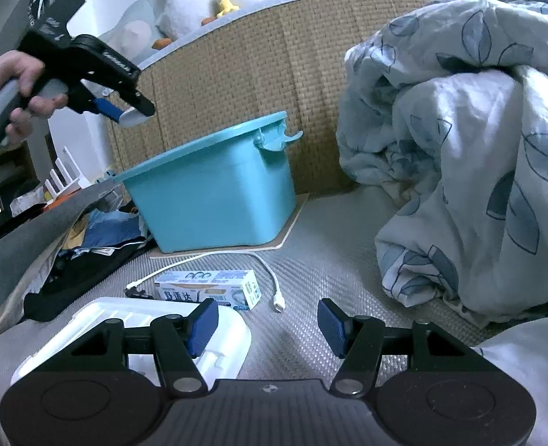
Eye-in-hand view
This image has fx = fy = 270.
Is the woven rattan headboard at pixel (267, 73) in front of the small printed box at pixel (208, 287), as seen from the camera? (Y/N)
N

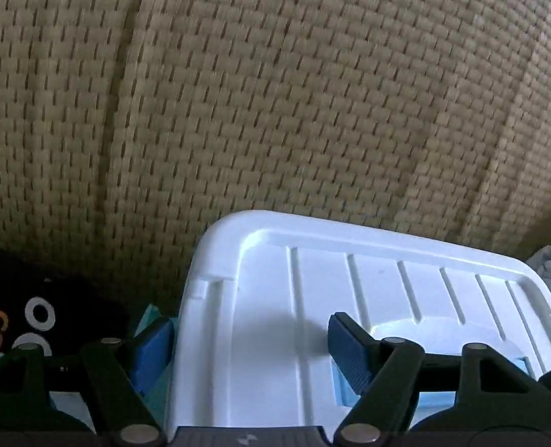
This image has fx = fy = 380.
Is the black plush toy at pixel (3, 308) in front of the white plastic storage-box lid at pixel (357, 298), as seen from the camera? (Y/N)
N

